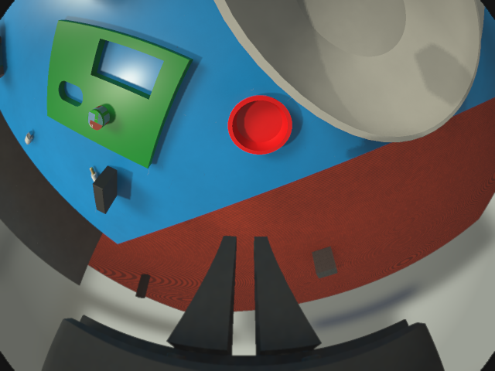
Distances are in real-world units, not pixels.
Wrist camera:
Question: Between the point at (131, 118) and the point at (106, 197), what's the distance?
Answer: 11.7 cm

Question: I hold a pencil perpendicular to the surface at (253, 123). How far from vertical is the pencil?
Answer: 0 degrees

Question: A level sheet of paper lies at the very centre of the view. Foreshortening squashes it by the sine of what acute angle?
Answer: 49 degrees

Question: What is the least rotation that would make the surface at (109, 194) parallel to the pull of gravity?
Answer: 0 degrees

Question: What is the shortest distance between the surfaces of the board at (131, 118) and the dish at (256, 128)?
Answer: 5.3 cm

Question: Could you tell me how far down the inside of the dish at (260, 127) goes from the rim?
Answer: 1.2 cm

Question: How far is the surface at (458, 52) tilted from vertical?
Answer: 34 degrees

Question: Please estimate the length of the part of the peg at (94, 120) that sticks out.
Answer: 1.3 cm

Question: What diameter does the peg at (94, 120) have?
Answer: 2.3 cm

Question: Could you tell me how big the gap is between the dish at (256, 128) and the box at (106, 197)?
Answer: 16.4 cm

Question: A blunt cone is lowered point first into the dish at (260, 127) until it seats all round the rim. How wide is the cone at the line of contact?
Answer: 5.0 cm

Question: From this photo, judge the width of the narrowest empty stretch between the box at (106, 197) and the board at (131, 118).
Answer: 3.7 cm

